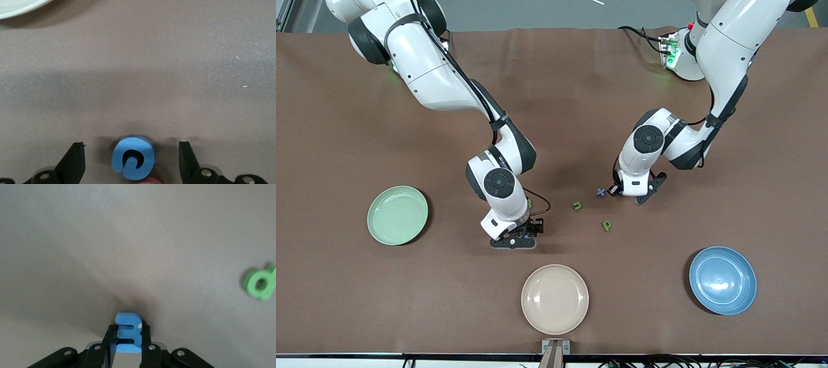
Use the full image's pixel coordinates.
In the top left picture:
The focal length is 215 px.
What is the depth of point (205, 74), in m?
0.16
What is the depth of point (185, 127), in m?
0.16
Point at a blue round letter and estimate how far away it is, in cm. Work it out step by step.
Pixel: (132, 157)
Endpoints: (116, 146), (152, 168)
Size in the image = sqrt((152 - 116)^2 + (168 - 146)^2) = 42 px
True size ≈ 3.1 cm
Distance from the camera = focal length * true size / size in the image = 215 * 3.1 / 42 = 15.9 cm
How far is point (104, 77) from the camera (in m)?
0.17
